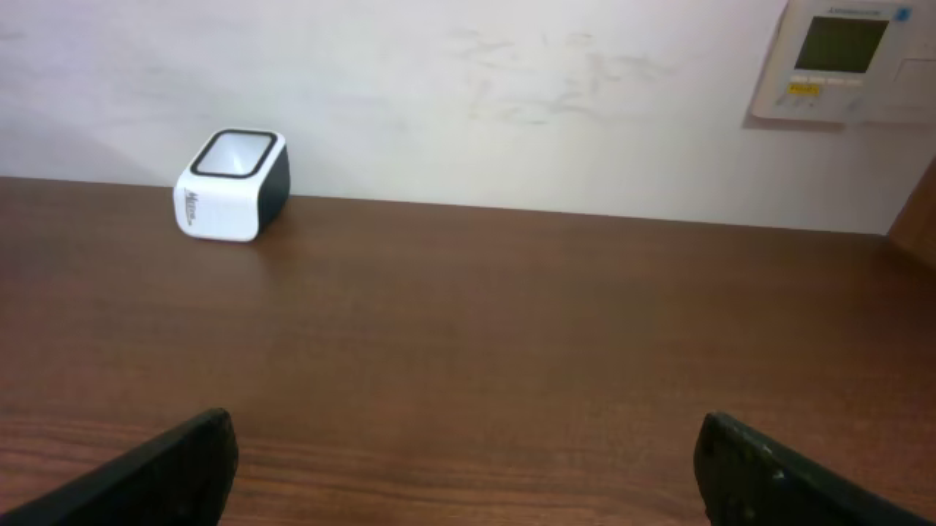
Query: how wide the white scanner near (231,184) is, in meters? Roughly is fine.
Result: Around 0.12 meters, I'd say.
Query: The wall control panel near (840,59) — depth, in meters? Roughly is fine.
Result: The wall control panel near (840,59) sits about 0.53 meters away.
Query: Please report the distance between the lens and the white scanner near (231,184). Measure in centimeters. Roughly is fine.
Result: 49 centimeters.
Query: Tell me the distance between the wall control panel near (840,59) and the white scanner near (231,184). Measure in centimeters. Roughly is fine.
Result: It's about 68 centimeters.
